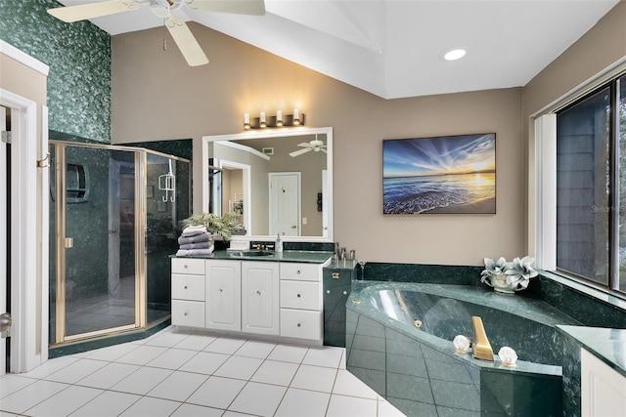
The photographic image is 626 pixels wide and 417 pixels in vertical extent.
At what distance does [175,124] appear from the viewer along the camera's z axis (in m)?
3.43

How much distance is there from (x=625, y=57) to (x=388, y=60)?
1266mm

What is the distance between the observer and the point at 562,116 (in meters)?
2.27

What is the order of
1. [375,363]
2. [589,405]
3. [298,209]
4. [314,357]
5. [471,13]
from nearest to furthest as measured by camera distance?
[589,405], [471,13], [375,363], [314,357], [298,209]

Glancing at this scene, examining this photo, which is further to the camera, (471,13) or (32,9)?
(32,9)

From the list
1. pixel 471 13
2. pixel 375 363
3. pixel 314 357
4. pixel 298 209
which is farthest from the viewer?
pixel 298 209

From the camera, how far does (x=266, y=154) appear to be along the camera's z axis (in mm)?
3184

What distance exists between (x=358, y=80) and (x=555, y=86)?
150cm

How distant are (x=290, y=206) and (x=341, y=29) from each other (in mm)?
1766

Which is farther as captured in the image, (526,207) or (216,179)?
(216,179)

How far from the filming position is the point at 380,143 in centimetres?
291

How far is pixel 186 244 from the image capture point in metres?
2.98

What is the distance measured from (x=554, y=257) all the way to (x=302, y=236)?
2.25 metres

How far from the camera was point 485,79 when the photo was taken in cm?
243

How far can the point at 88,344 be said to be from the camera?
2.56 metres

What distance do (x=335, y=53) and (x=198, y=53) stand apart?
1059 millimetres

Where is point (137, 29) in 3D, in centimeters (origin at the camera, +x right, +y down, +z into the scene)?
(-216, -220, 349)

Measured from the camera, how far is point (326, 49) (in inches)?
89.1

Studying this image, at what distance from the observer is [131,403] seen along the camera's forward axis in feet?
6.05

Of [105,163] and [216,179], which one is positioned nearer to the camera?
[105,163]

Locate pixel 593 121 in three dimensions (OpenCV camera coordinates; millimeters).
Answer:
(1911, -594, 1938)

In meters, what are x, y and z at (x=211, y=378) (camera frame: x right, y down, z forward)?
(-0.76, 1.28, 2.13)

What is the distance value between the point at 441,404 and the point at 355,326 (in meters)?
0.76
